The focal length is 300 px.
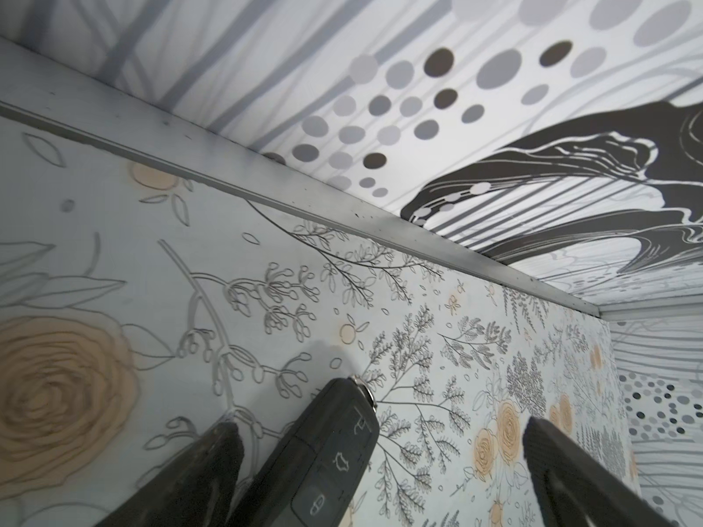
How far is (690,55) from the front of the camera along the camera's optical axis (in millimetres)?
109

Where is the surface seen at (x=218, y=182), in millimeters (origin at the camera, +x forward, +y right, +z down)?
(128, -54, -31)

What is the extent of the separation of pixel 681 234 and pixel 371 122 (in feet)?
1.073

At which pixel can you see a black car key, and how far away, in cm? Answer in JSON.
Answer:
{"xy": [329, 460], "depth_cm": 10.8}

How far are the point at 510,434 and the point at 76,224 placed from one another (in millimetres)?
289

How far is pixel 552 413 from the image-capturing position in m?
0.302

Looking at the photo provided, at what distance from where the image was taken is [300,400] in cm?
12.4

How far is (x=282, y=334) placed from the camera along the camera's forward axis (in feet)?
0.411

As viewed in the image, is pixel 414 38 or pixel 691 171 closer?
pixel 414 38

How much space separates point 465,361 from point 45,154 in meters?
0.228

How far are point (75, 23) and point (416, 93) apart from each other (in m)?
0.119

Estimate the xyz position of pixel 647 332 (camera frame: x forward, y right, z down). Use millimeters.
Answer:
(567, 623, 135)

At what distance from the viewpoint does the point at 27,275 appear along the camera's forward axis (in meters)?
0.082

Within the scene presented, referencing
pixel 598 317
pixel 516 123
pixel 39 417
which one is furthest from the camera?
pixel 598 317

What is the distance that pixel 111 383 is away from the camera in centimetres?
8.8

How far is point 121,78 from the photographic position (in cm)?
12.1

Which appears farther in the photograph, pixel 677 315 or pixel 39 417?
pixel 677 315

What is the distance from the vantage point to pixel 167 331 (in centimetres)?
10.0
